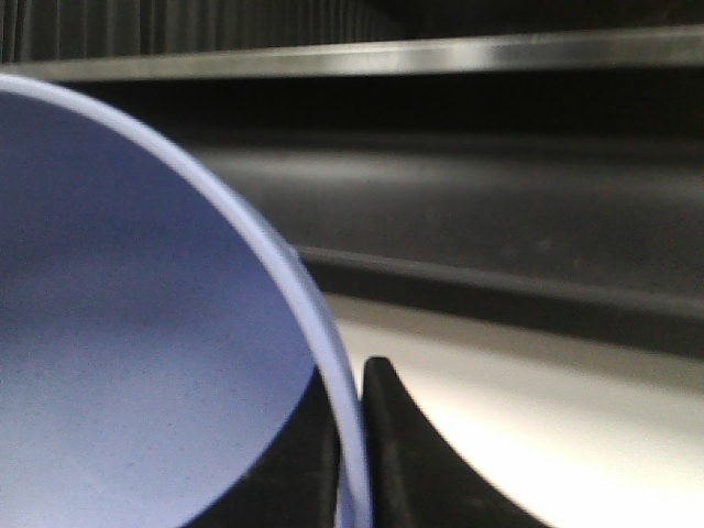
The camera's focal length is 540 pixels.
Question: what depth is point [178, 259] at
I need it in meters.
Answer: 0.141

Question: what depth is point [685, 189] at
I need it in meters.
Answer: 0.270

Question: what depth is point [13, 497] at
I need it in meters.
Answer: 0.152

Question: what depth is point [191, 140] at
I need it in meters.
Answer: 0.407

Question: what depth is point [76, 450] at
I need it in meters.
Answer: 0.152

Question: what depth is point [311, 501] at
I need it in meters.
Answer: 0.066

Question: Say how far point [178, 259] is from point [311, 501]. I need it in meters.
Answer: 0.090

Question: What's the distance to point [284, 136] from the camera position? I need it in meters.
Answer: 0.379

